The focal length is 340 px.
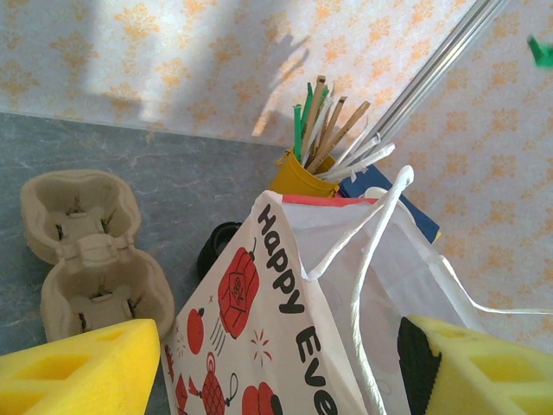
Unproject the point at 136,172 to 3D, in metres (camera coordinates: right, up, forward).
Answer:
(-0.207, 0.054, 0.514)

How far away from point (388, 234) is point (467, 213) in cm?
58.3

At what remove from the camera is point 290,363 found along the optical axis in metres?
0.170

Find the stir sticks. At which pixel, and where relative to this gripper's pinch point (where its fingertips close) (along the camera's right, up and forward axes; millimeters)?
(329, 130), offset (92, 161, 458)

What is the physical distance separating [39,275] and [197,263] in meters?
0.178

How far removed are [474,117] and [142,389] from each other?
0.830 m

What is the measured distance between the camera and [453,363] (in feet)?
0.212

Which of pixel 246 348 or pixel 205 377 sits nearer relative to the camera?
pixel 246 348

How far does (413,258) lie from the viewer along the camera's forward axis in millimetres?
252

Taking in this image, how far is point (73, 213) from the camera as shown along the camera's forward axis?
0.389m

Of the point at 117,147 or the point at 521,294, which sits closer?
the point at 117,147

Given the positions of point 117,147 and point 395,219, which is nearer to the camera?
point 395,219

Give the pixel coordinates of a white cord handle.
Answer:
(375, 235)

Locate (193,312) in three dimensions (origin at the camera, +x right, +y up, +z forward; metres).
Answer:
(-0.067, -0.089, 0.289)

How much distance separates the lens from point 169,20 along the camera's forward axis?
495 millimetres

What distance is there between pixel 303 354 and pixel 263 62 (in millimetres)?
563

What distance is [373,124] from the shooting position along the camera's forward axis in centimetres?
89.1

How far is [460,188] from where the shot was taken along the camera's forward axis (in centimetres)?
75.5

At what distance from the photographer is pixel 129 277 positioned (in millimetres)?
353
